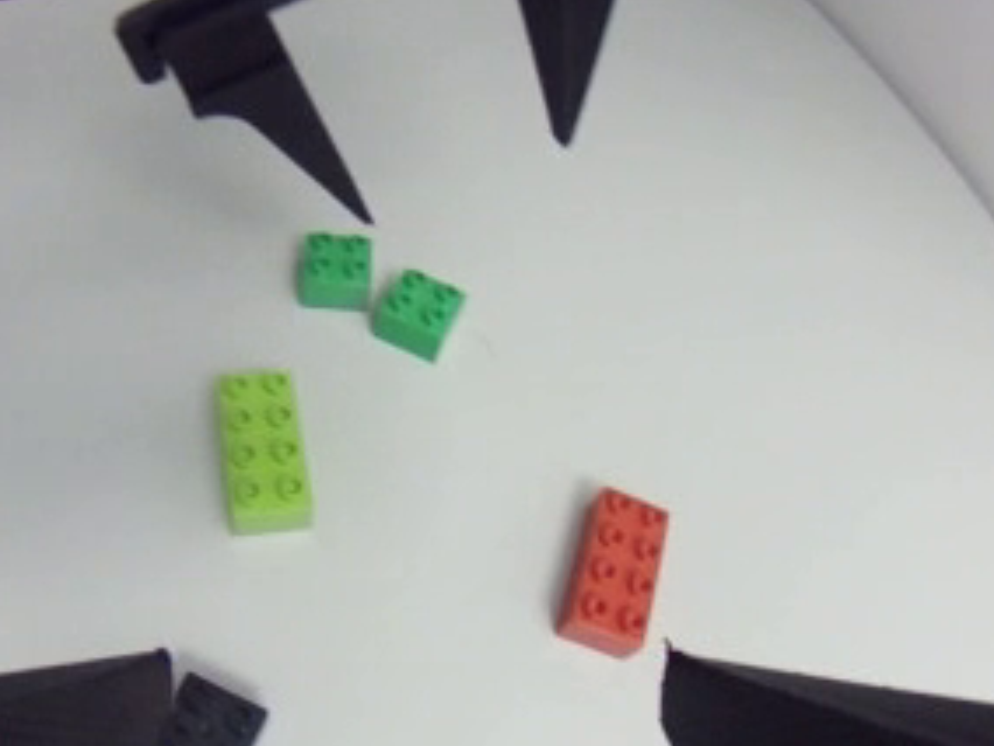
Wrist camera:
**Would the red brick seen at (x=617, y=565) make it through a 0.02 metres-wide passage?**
No

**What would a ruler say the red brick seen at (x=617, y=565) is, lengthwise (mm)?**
It's about 65 millimetres long.

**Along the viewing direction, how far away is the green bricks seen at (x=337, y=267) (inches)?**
Estimated at 14.1 inches.

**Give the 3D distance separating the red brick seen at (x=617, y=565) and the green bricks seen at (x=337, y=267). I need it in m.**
Around 0.182 metres.

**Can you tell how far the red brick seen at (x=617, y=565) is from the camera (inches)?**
The depth is 12.1 inches.

